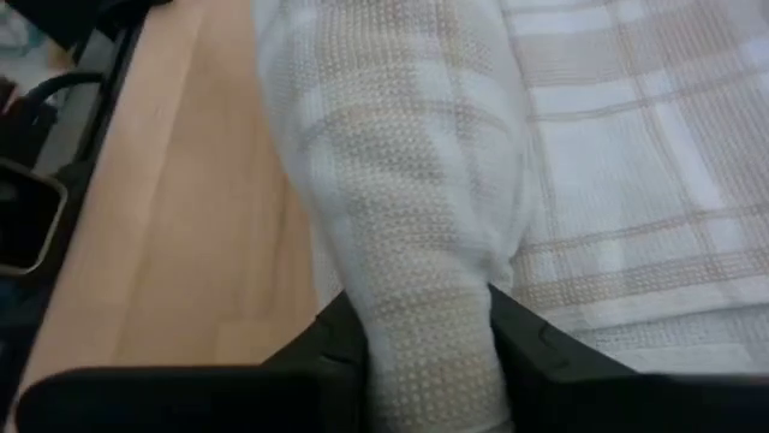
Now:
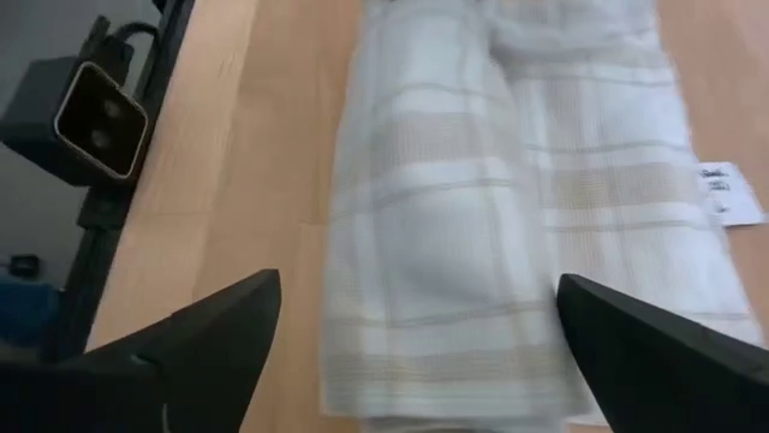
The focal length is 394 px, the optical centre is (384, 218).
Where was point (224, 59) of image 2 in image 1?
[161, 97]
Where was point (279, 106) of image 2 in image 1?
[212, 152]
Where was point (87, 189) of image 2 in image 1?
[11, 285]
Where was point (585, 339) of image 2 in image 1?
on the gripper
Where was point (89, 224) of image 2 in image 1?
[10, 324]
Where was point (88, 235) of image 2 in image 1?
[8, 337]
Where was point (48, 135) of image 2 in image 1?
out of view
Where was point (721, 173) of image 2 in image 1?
out of view
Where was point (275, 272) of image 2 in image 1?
on the gripper
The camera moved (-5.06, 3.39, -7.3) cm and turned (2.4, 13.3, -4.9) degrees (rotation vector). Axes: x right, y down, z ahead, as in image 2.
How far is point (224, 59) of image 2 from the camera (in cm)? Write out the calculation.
Same point in image 1: (161, 97)
Lens distortion: small
With the camera's turn undone = (161, 97) rotated by (-2.4, -13.3, 4.9) degrees = (37, 69)
Shift in x = 37 - 224 = -187 px
Pixels from centre = 37 - 384 = -347 px
Depth = (focal length * move right - pixels from centre * move ahead) / shift = (394 * (-5.06) - (-347) * (-7.3)) / (-187) = (-1993.64 - 2533.1) / (-187) = -4526.74 / (-187) = 24.2 cm
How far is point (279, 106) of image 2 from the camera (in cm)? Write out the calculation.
Same point in image 1: (212, 152)
Lens distortion: small
With the camera's turn undone = (212, 152) rotated by (-2.4, -13.3, 4.9) degrees = (97, 140)
Shift in x = 97 - 279 = -182 px
Pixels from centre = 97 - 384 = -287 px
Depth = (focal length * move right - pixels from centre * move ahead) / shift = (394 * (-5.06) - (-287) * (-7.3)) / (-182) = (-1993.64 - 2095.1) / (-182) = -4088.74 / (-182) = 22.5 cm
